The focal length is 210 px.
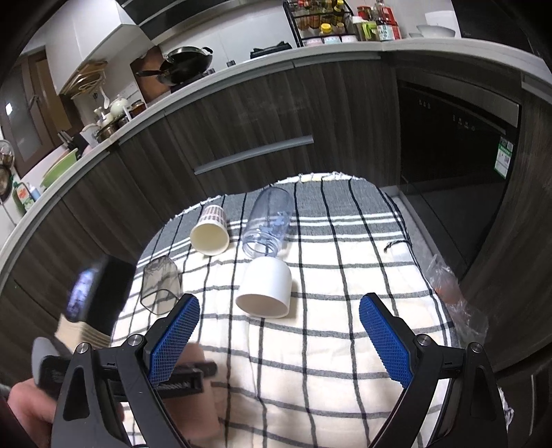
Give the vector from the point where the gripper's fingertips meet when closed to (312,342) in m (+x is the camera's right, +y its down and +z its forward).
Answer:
(0.040, 0.093, 0.107)

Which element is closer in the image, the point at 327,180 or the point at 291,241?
the point at 291,241

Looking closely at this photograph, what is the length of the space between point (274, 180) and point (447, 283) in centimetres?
87.2

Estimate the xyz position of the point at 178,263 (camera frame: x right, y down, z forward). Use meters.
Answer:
(-0.213, 0.057, 0.411)

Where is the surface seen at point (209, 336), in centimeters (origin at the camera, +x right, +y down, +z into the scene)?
(-10.2, 14.6, 27.6)

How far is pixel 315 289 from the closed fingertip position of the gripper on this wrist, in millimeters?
172

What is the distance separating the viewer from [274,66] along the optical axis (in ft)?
2.04

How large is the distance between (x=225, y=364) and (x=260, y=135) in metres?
0.86

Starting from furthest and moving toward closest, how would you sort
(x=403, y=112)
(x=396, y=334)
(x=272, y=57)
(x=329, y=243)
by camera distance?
(x=403, y=112), (x=272, y=57), (x=329, y=243), (x=396, y=334)

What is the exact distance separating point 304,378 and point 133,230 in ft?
3.67

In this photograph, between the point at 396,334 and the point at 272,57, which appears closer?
the point at 396,334

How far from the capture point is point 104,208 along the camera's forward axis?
760mm

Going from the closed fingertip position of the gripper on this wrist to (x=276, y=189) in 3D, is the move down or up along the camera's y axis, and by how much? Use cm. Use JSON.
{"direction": "up", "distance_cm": 12.2}

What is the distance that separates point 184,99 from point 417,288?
0.99 meters

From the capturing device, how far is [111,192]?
2.653 ft

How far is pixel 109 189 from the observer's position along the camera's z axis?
2.617 feet

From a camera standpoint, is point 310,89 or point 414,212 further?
point 414,212

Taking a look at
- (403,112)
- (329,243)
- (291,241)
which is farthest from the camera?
(403,112)

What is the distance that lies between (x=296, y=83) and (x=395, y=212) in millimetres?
665

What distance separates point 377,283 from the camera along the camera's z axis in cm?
26.5

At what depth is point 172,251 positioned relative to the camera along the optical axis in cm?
44.8

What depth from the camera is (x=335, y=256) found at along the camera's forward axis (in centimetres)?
31.9

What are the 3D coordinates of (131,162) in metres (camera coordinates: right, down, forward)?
(-0.797, -0.404, 0.894)

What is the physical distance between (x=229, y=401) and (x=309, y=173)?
94.2 centimetres

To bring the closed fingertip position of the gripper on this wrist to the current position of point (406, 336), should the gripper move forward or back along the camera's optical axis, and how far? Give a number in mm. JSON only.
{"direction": "back", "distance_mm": 60}

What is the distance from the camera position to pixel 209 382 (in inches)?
8.65

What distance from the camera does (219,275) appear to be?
358mm
